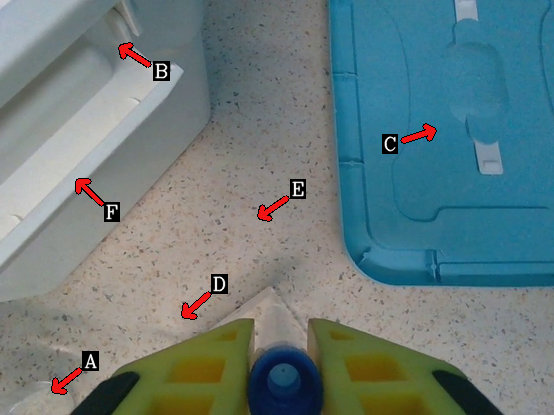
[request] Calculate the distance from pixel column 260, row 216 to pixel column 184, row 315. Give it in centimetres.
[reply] 8.7 centimetres
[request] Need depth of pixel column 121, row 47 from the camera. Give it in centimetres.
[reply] 11.3 centimetres
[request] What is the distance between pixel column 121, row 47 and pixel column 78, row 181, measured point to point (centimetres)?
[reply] 4.9 centimetres
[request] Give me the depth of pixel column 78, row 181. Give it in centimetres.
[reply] 9.9 centimetres
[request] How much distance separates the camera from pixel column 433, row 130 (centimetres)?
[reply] 26.8 centimetres
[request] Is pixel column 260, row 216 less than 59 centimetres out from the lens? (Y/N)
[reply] Y
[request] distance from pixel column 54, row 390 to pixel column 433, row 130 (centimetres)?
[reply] 33.0 centimetres
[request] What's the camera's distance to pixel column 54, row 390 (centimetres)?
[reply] 22.1 centimetres
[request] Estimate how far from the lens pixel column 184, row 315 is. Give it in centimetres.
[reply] 23.5 centimetres
